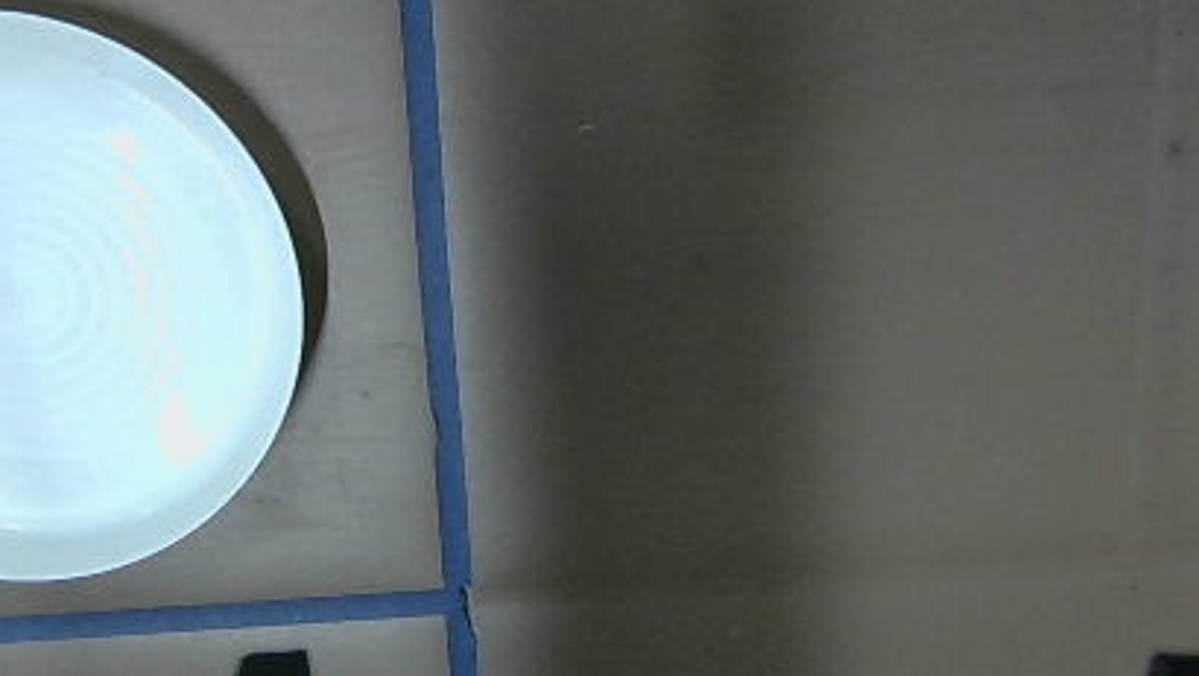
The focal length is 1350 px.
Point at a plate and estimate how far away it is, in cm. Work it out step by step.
Position in the image: (4, 311)
Opposite edges: (2, 10), (2, 577)
Size in pixels = 577 - 10 = 567 px
Real size ≈ 18.8 cm
Depth = focal length × real size / size in pixels = 1350 × 18.8 / 567 = 44.8 cm
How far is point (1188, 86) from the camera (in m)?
0.431
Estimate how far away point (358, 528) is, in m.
0.460
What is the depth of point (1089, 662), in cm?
47.8
